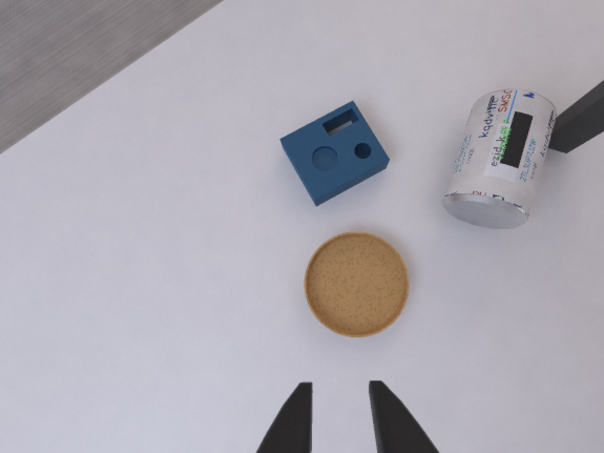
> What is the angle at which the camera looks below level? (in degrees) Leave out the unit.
78
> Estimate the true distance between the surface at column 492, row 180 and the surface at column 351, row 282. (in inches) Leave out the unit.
6.1
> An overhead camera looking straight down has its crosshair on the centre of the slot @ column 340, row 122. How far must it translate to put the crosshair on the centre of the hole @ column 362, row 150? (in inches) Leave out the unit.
1.5
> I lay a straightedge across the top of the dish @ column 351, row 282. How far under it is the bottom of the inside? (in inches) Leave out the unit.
0.5
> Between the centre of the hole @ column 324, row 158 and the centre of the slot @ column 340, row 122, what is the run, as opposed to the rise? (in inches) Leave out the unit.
1.6
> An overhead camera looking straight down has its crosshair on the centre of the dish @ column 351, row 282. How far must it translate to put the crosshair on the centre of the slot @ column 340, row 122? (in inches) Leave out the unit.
6.3
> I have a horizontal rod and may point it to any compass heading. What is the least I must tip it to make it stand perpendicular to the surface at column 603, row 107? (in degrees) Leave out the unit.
0
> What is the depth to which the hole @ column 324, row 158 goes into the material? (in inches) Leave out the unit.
0.2
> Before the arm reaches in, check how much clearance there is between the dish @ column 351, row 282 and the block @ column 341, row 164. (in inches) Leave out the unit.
1.5
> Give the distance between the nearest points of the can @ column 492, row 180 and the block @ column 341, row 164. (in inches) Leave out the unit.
2.3
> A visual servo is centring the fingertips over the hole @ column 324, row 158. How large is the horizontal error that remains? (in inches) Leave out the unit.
6.4
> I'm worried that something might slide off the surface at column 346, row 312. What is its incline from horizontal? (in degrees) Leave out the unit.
0
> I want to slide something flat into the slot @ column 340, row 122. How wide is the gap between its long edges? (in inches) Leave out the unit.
0.6
